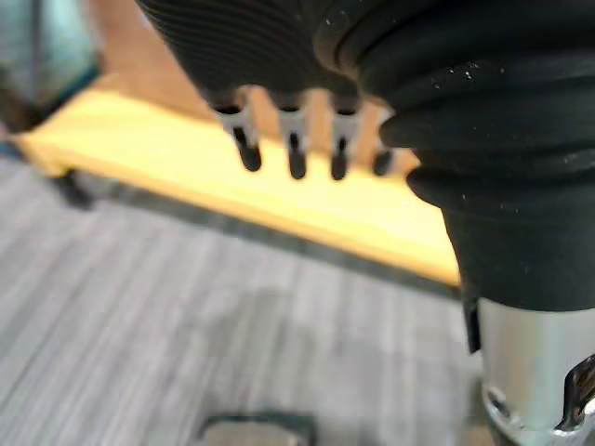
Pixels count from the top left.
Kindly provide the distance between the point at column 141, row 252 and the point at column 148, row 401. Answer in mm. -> about 257 mm
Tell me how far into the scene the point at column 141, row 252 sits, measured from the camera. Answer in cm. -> about 53.8 cm
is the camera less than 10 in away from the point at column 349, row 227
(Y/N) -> N
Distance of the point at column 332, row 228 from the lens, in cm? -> about 44.5 cm
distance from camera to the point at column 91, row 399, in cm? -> about 41.6 cm
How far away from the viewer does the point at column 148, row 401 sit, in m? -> about 0.428 m
